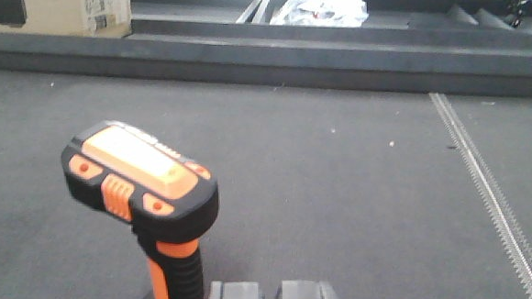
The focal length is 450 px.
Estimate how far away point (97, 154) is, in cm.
31.3
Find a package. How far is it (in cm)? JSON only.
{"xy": [64, 10], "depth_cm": 86.5}
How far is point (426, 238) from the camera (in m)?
0.52
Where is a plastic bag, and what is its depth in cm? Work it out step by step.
Location: (315, 7)
Endpoints: (283, 4), (365, 7)
Apparent span = √((365 − 283)² + (7 − 4)²) = 82 px
Actual span ≈ 27.9 cm
Distance from the camera = focal length × actual span / apparent span = 450 × 27.9 / 82 = 153.1 cm
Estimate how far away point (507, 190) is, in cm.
60.2
